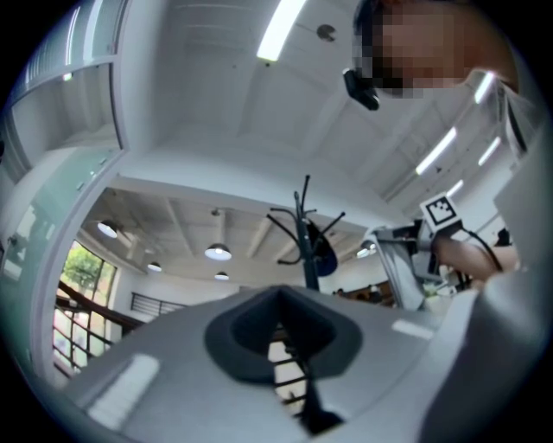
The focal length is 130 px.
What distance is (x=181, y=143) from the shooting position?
1.43m

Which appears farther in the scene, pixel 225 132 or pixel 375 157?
pixel 375 157

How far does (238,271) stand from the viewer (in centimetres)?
564.8

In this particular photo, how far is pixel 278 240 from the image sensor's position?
526.4cm

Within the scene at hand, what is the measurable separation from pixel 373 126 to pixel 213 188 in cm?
312.2

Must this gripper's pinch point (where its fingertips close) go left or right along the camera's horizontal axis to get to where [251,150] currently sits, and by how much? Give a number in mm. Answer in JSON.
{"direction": "left", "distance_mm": 428}

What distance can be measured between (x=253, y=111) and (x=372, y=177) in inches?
123.51

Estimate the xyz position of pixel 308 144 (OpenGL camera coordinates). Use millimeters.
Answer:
(609, 1498, -2272)

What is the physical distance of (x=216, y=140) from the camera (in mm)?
1722

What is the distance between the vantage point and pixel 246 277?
5.64 metres

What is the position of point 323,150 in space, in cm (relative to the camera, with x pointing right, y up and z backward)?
(97.2, 150.2, -246.3)

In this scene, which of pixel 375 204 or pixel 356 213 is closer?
pixel 356 213

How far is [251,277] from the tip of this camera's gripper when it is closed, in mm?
6294

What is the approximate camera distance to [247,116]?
1824 mm

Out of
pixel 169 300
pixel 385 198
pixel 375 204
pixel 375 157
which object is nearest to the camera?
pixel 375 157

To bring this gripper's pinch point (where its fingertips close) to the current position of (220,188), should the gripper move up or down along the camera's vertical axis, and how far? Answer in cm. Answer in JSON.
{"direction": "up", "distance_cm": 38.9}

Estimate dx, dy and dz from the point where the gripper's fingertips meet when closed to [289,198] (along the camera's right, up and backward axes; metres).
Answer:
(0.142, 0.327, -1.437)

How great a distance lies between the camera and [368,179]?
9.277 ft

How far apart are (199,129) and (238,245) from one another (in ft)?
14.43

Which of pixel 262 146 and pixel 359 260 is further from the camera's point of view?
pixel 359 260

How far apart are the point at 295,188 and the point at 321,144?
1.45 meters

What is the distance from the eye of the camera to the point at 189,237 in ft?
14.10

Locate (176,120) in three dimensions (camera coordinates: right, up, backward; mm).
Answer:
(-1677, 1677, -1514)

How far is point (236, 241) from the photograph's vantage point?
16.660ft

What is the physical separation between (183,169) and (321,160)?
2.64 meters

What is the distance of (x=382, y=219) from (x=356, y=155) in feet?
5.12

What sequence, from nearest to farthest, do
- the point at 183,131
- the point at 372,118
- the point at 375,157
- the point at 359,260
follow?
the point at 183,131
the point at 372,118
the point at 375,157
the point at 359,260
